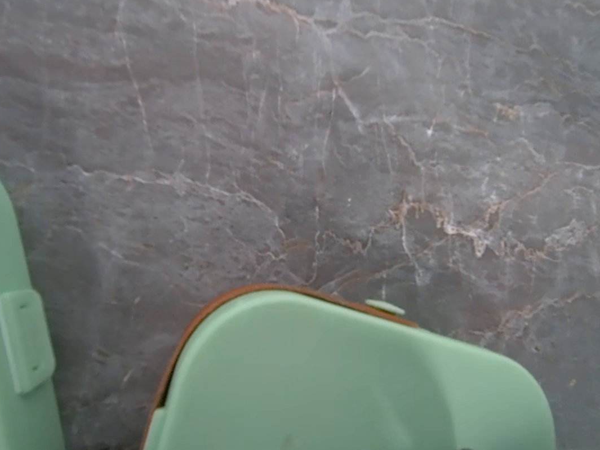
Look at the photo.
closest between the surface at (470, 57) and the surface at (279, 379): surface at (279, 379)
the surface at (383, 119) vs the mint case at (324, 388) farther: surface at (383, 119)
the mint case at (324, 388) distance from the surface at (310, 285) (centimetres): 3.6
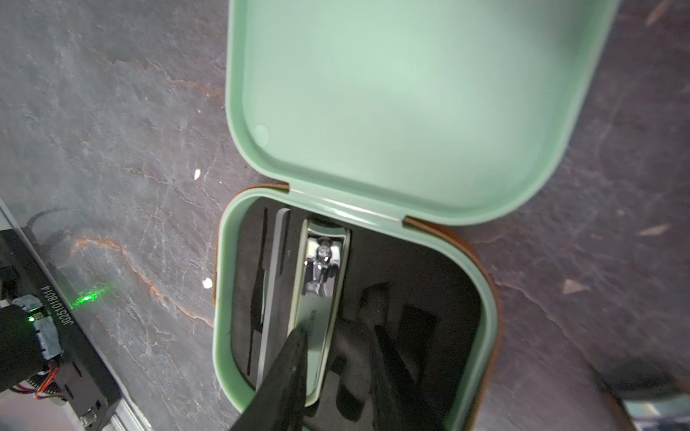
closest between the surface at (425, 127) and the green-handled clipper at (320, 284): surface at (425, 127)
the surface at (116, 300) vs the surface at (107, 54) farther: surface at (116, 300)
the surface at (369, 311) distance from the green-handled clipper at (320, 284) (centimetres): 2.1
